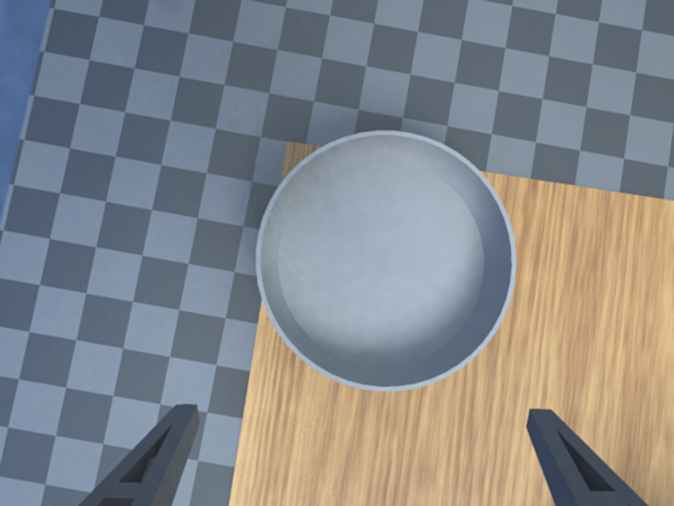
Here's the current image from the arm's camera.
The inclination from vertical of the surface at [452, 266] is 90°.
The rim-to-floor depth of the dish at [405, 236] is 0.017 m.
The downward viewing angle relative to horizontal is 86°.
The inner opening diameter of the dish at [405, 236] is 0.087 m.
